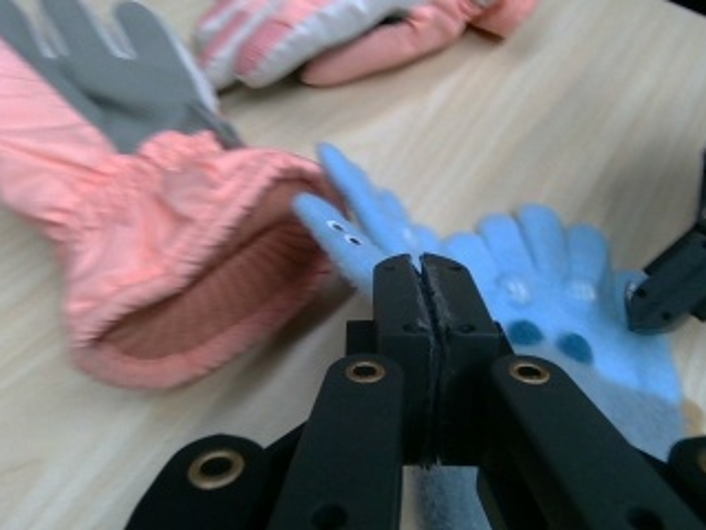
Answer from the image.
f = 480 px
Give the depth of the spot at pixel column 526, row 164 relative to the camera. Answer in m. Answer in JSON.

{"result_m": 0.242}

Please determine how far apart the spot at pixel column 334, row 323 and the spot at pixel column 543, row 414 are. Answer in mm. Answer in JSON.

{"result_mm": 129}

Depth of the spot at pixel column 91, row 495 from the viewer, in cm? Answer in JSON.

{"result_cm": 15.0}

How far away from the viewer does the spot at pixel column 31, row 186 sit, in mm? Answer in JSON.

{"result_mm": 160}

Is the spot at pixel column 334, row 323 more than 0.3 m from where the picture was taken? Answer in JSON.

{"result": false}

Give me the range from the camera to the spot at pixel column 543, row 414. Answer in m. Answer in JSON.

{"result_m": 0.061}

